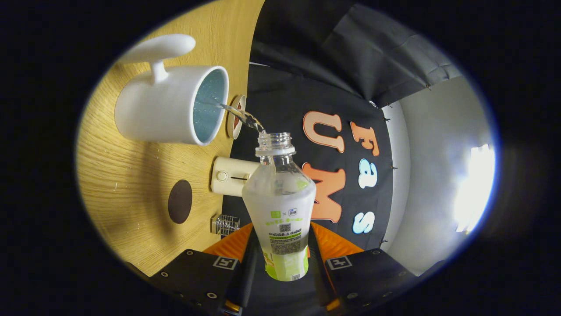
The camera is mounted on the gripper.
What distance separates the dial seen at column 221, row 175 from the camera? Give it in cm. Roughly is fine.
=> 34cm.
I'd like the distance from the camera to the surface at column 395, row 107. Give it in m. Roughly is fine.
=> 1.50m.
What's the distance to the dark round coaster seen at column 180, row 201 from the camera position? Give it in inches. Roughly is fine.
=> 8in.
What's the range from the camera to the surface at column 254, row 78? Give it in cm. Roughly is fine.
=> 79cm.
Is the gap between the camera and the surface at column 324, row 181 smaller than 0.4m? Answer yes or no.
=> No.
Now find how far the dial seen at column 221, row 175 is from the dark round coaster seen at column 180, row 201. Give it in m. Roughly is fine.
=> 0.16m.
